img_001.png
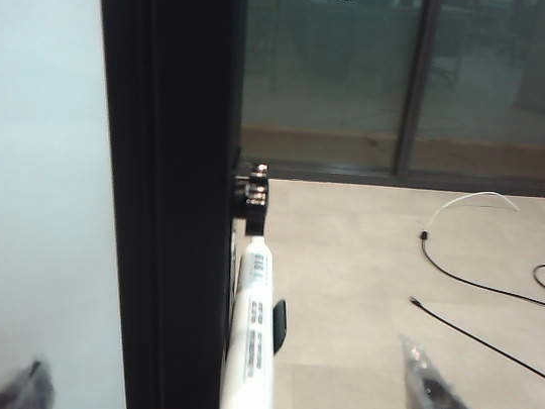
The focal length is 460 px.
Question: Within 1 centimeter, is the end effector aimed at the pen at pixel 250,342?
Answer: No

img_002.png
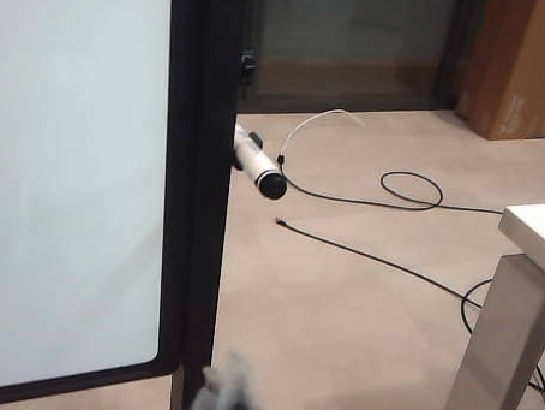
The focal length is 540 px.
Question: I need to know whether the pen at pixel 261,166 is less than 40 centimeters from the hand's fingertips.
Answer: Yes

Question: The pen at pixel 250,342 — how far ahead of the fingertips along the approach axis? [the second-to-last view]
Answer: Approximately 3.7 centimeters.

